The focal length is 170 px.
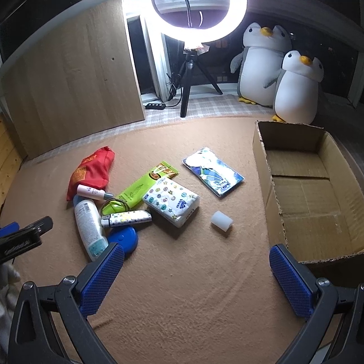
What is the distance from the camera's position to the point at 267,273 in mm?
191

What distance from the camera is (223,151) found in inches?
13.79

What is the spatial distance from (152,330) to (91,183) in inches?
10.83

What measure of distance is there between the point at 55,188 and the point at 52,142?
0.198 meters

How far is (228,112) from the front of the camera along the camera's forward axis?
45.3cm

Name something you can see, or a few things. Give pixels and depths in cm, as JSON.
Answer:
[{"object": "cardboard box", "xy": [265, 179], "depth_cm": 24.9}]

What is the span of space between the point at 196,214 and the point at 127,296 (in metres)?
0.168

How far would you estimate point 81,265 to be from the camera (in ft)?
0.770

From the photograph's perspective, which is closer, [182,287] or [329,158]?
[182,287]

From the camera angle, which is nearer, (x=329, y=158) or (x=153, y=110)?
(x=329, y=158)

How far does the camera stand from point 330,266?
167 mm

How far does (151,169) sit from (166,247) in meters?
0.165

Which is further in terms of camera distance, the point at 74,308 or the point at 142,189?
the point at 142,189

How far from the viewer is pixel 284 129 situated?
0.304 metres

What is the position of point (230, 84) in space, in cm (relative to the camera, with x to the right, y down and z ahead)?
(16.6, -35.3, 53.0)

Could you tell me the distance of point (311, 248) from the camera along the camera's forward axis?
0.639 ft

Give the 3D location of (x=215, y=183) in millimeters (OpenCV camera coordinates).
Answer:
(58, 3, 293)

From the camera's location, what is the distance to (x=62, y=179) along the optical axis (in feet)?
1.260
